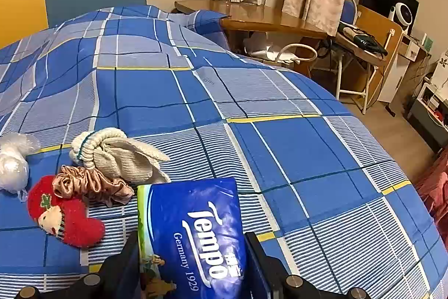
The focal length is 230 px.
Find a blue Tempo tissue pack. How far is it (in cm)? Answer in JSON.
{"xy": [190, 230], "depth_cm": 10.2}
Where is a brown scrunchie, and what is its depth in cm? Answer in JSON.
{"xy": [74, 180], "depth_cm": 15.9}
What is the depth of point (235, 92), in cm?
33.3
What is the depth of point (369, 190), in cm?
22.7
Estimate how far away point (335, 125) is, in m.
0.305
